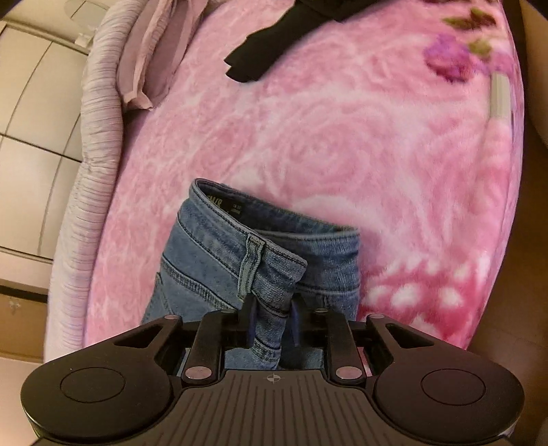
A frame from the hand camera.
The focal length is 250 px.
1. At what distance from the camera does the surface at column 433, row 94 appear (centimeters)? Roughly is fine. Write numbers in words.
Fourteen centimetres
2. The surface at column 97, row 151 vs the surface at column 153, row 438, which is nearer the lens?
The surface at column 153, row 438
3. depth of the surface at column 88, row 196
Give it in centimeters. Roughly is fine. Write numbers in words.
Sixty-one centimetres
4. In this picture, how far from the camera is the surface at column 301, row 145 (centimeters)? Roughly is fine. Write numbers in words.
Twenty-two centimetres
5. How far is the surface at column 63, row 161 from me, looking through this camera (centimeters)? Roughly is fine. Write numbers in words.
One hundred forty-three centimetres
6. Distance of the surface at column 319, row 30 from the lens (centimeters)? Roughly is fine. Write numbers in words.
Twenty-four centimetres
7. need distance the surface at column 88, row 196 to the surface at column 153, row 438
Give it in centimeters. Roughly is fine. Write numbers in words.
Seventy-eight centimetres
